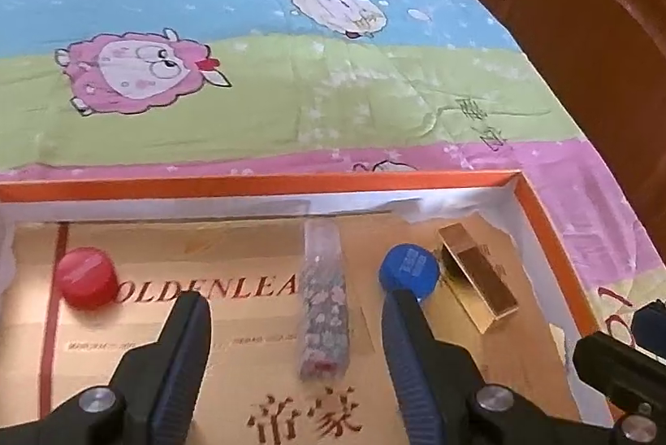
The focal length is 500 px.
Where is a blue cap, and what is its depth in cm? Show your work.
Pixel: (408, 271)
Edges: (382, 261), (437, 281)
Span in the image = √((437 − 382)² + (281 − 261)²) = 59 px
Real span ≈ 3.0 cm
Distance = focal length × real span / span in the image = 500 × 3.0 / 59 = 25.4 cm
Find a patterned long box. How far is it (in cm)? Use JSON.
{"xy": [326, 310], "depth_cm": 21.0}
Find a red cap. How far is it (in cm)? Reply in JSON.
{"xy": [84, 277], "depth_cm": 21.2}
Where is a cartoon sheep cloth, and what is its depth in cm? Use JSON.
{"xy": [224, 62], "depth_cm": 36.4}
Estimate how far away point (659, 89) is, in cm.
51.6
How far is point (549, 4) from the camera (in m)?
0.71
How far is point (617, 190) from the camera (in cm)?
33.7
